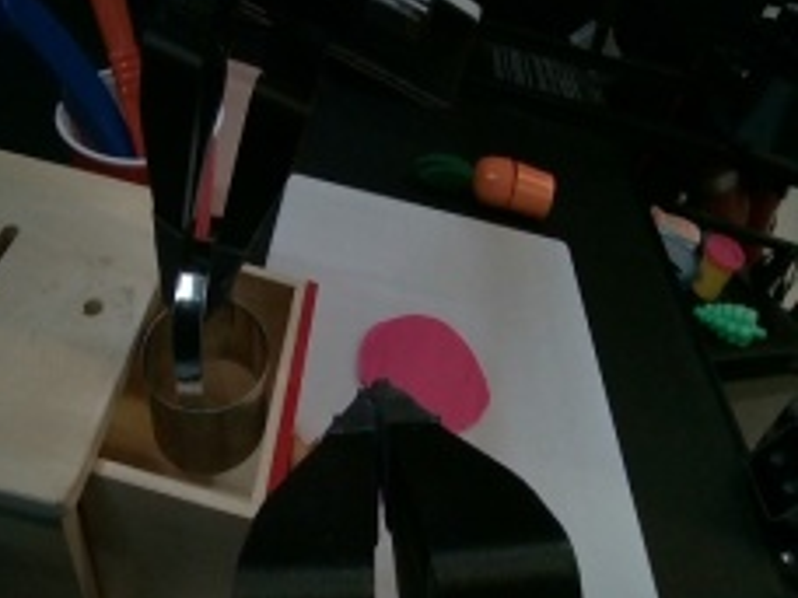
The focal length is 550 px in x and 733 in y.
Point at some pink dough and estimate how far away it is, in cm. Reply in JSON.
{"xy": [421, 365], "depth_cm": 34.3}
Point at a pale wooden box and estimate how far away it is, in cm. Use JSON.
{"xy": [8, 323], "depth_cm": 20.6}
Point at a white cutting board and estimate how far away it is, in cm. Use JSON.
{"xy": [621, 561], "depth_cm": 29.3}
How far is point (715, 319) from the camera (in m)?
0.609
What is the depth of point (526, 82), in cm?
60.4
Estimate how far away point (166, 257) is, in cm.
18.1
